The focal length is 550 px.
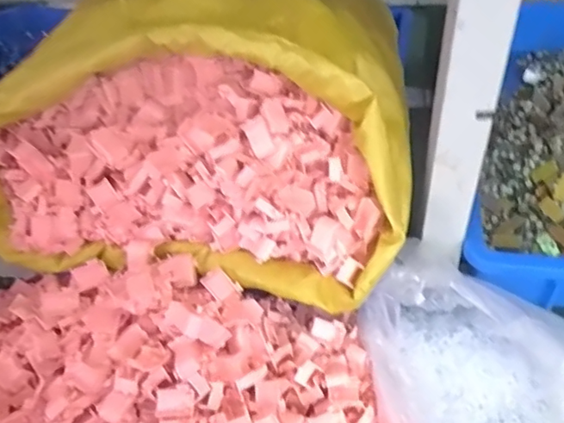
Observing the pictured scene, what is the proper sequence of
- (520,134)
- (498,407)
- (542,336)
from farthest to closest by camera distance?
1. (520,134)
2. (498,407)
3. (542,336)

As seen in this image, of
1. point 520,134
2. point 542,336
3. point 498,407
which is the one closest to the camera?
point 542,336

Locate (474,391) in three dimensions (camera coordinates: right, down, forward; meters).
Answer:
(0.168, 0.158, 0.476)

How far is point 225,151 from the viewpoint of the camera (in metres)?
0.478

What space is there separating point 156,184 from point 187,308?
0.112 meters

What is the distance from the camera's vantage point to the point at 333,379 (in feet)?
1.499

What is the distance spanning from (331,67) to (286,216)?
0.421 feet

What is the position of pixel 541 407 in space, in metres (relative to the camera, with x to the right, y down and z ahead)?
(0.218, 0.165, 0.453)

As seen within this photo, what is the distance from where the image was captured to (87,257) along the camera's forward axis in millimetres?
520

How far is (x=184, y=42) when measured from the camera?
17.69 inches

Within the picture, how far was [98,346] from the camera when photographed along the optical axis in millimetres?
486

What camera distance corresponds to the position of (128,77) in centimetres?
51.5

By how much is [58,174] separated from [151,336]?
178 millimetres

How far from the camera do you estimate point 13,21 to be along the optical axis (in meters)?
1.046

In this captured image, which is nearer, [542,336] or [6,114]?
[542,336]

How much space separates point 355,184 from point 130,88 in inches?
8.80

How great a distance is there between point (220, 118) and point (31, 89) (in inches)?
6.12

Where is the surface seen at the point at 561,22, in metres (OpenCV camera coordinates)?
(0.451, -0.304, 0.861)

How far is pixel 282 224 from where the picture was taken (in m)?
0.471

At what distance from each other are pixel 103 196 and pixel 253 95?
0.164m

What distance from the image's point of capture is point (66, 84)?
475mm

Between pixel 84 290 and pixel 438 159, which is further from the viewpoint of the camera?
pixel 84 290
